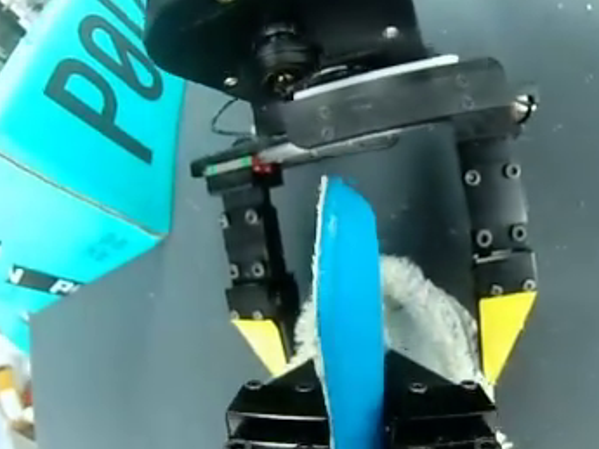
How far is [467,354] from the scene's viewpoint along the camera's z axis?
0.115 metres

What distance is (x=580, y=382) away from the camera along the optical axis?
0.111 meters

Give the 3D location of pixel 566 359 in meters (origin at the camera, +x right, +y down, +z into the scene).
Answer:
(0.111, 0.059, 0.118)

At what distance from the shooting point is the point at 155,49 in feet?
0.284

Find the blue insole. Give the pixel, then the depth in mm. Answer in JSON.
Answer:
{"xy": [344, 283], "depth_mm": 90}

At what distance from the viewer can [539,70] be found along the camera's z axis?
16.5 centimetres

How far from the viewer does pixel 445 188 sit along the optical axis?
0.563 ft

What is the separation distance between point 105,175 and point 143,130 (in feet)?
0.193

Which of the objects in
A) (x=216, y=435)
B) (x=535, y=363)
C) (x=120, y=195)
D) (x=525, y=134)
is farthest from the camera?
(x=120, y=195)

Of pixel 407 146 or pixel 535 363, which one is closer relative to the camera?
pixel 535 363

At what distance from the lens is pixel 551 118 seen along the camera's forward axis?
154mm

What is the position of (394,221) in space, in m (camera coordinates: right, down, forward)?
(0.048, -0.002, 0.179)

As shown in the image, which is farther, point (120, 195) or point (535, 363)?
point (120, 195)

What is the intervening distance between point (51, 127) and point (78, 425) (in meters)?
0.257

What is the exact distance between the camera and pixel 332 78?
0.380 feet

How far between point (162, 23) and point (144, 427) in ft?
0.820

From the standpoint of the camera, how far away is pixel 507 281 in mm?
105

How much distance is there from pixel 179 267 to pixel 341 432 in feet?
0.623
